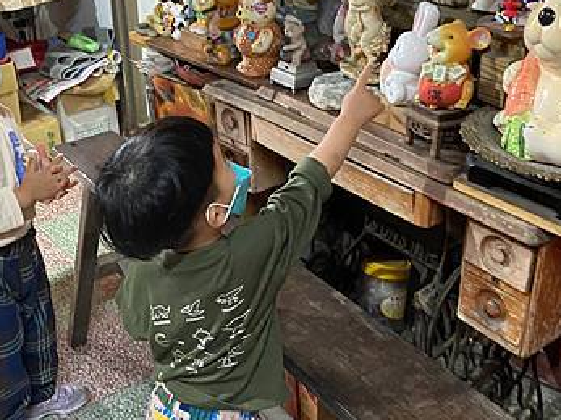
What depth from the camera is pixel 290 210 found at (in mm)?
1202

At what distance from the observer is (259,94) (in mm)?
1803

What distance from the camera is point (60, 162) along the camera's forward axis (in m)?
1.70

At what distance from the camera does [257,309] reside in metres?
1.19

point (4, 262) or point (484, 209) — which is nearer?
point (484, 209)

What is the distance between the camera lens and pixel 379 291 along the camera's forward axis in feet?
6.84

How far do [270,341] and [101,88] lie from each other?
99.7 inches

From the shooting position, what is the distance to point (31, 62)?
349 centimetres

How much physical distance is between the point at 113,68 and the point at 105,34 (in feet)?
0.71

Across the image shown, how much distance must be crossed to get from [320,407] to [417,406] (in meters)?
0.51

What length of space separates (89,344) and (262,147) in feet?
2.92

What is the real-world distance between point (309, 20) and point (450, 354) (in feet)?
2.92

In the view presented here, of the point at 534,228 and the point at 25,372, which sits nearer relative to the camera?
the point at 534,228

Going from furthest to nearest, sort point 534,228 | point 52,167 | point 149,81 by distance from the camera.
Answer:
point 149,81
point 52,167
point 534,228

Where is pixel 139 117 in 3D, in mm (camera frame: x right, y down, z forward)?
(-702, -464, 3780)

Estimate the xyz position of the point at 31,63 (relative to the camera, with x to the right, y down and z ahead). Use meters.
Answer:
(-1.15, -0.68, 3.48)

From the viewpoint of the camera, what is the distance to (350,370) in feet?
5.00

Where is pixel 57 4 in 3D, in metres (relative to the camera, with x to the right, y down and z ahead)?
(-1.15, -1.06, 3.86)

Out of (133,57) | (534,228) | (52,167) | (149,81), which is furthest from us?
(133,57)

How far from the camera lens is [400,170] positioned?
4.84 feet

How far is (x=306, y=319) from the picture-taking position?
1690 millimetres

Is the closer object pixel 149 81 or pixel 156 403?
pixel 156 403

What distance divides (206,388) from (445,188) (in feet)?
1.82
